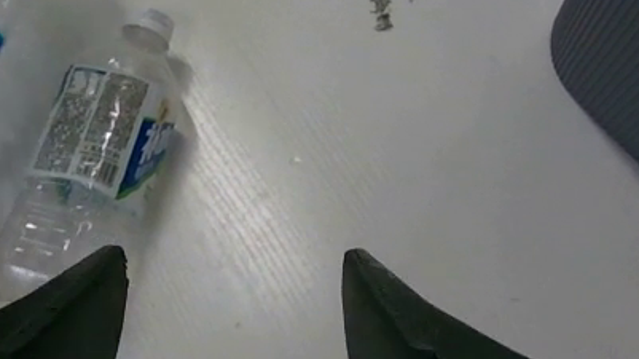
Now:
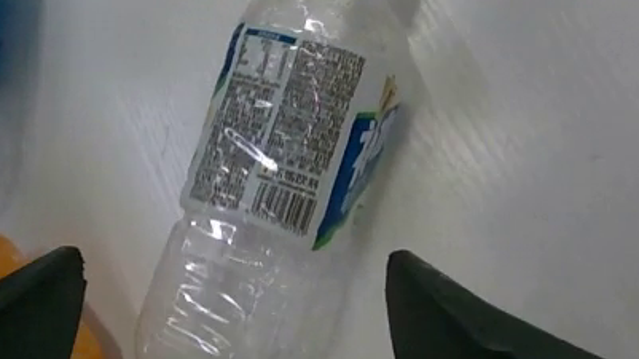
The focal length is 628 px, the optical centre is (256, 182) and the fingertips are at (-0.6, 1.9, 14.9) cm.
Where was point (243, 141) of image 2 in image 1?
[71, 131]
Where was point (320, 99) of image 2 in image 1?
[121, 106]
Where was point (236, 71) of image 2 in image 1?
[67, 92]
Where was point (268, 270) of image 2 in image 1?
[86, 212]
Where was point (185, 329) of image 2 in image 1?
[27, 257]
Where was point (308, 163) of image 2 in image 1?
[113, 143]
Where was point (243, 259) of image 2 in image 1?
[68, 205]
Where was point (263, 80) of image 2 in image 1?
[85, 96]
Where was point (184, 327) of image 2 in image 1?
[26, 255]
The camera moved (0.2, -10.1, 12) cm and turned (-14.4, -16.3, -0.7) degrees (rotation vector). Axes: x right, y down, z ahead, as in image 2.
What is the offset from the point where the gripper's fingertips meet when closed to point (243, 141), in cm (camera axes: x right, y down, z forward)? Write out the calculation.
Same point in image 1: (71, 131)
Lens distortion: small
With the camera's turn undone = (71, 131) rotated by (14.4, 16.3, 0.7) degrees = (253, -31)
Parallax in y = -31 − 141 = -172 px
Pixels from centre = -31 − 182 = -213 px
Depth = (focal length × move down − pixels from centre × move ahead) ÷ parallax = (628 × (-10.1) − (-213) × 12) ÷ (-172) = (-6342.8 − (-2556)) ÷ (-172) = -3786.8 ÷ (-172) = 22.0 cm
Right of the camera = (x − centre x) × depth ÷ focal length = (243 − 256) × 22.0 ÷ 628 = -0.5 cm
Down from the camera = (y − centre y) × depth ÷ focal length = (141 − 182) × 22.0 ÷ 628 = -1.4 cm
From the fingertips = (right, down, depth) − fingertips = (-0.5, -1.4, 22.0) − (-0.6, 1.9, 14.9) = (0.1, -3.3, 7.1) cm
Would closing now pinch that exact spot? no
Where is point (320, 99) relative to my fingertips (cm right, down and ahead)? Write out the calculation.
Same point in image 1: (121, 106)
Lens distortion: small
With the camera's turn undone = (121, 106) rotated by (14.4, 16.3, 0.7) degrees = (302, -61)
Parallax in y = -61 − 99 = -160 px
Pixels from centre = -61 − 182 = -243 px
Depth = (focal length × move down − pixels from centre × move ahead) ÷ parallax = (628 × (-10.1) − (-243) × 12) ÷ (-160) = (-6342.8 − (-2916)) ÷ (-160) = -3426.8 ÷ (-160) = 21.4 cm
Right of the camera = (x − centre x) × depth ÷ focal length = (320 − 256) × 21.4 ÷ 628 = 2.2 cm
Down from the camera = (y − centre y) × depth ÷ focal length = (99 − 182) × 21.4 ÷ 628 = -2.8 cm
From the fingertips = (right, down, depth) − fingertips = (2.2, -2.8, 21.4) − (-0.6, 1.9, 14.9) = (2.8, -4.7, 6.5) cm
Would closing now pinch that exact spot? no
